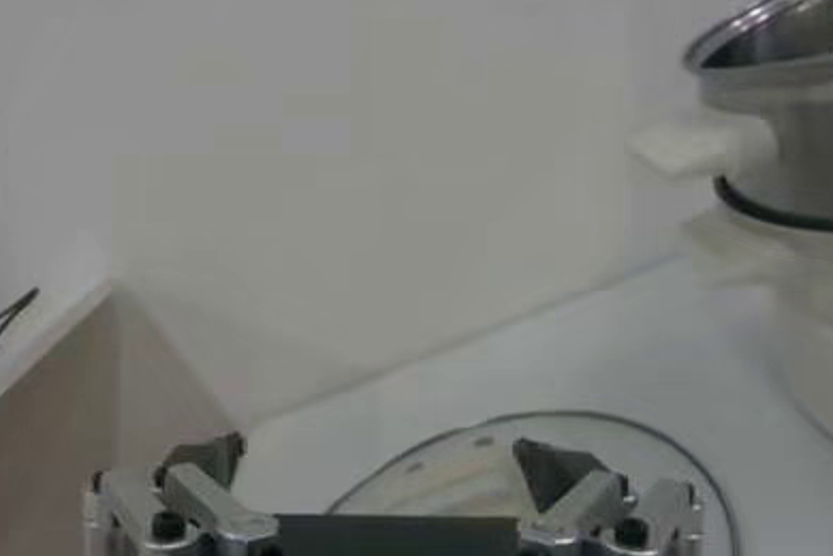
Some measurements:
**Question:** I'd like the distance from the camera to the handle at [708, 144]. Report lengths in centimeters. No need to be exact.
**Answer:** 32 centimeters.

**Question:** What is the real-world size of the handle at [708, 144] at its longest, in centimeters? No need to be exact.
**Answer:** 7 centimeters.

